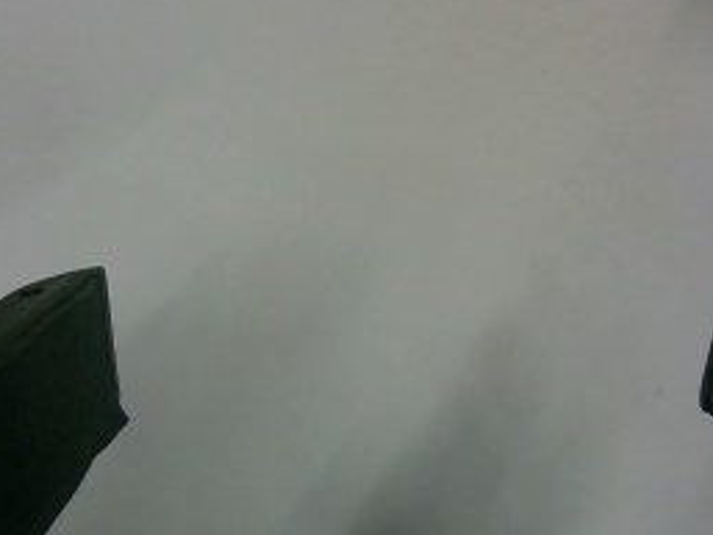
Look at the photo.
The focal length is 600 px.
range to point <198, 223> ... 7.5 inches.
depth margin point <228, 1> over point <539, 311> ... 2.5 inches.
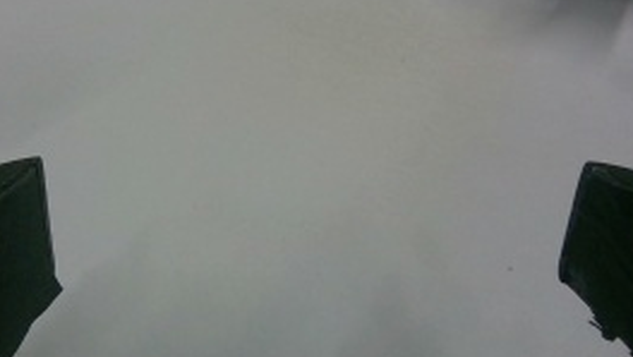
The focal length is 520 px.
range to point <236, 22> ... 11.7 inches.
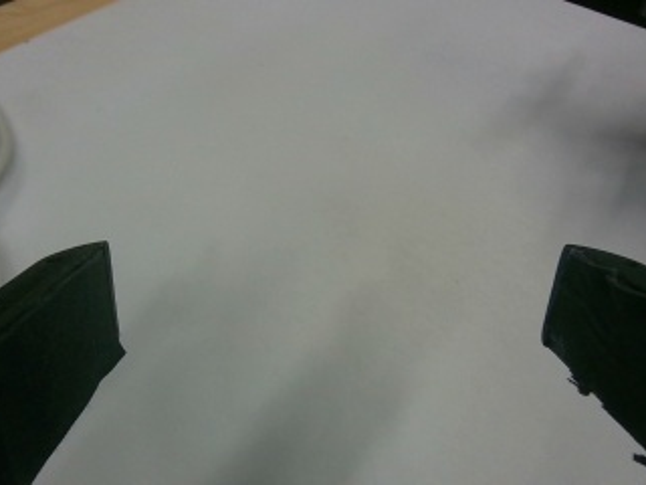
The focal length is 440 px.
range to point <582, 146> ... 13.0 inches.
